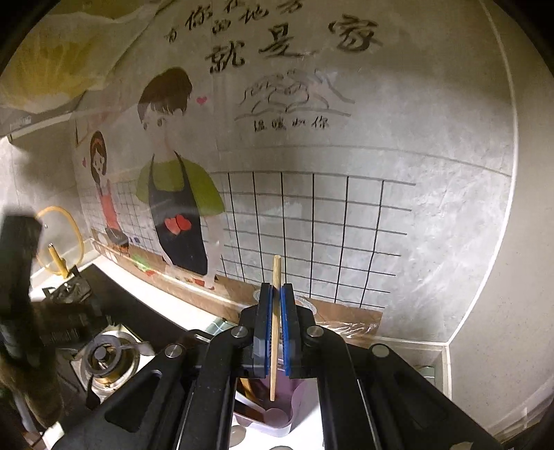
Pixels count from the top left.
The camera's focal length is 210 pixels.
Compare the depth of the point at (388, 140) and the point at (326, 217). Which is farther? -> the point at (326, 217)
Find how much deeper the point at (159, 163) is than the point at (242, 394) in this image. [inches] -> around 4.8in
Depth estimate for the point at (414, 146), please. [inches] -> around 7.0in
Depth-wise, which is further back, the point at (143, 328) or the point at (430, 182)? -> the point at (143, 328)
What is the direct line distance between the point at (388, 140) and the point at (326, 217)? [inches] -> around 4.7in
